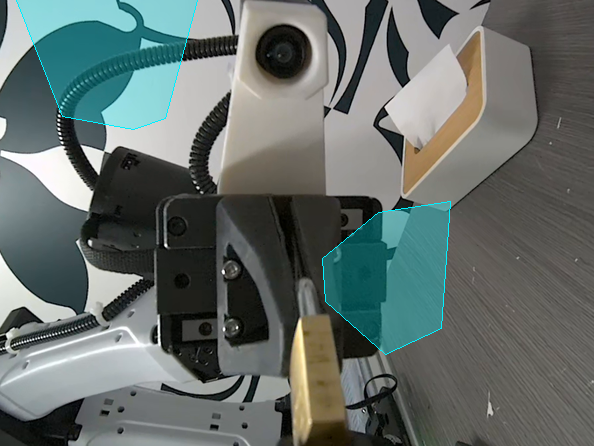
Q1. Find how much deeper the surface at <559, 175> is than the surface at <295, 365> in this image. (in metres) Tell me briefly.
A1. My estimate is 0.264 metres.

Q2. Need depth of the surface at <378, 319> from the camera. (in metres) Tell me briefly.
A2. The camera is 0.199 metres from the surface at <378, 319>.

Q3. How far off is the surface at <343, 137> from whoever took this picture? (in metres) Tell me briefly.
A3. Looks like 0.705 metres.

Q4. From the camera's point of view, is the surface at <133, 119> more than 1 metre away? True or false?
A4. False

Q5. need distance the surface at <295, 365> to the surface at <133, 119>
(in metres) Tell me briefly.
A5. Approximately 0.635 metres.

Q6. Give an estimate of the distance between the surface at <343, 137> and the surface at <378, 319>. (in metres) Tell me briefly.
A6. roughly 0.535 metres

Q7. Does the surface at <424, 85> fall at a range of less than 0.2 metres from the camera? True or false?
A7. False

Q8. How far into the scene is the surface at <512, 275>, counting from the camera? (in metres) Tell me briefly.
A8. Depth: 0.403 metres.

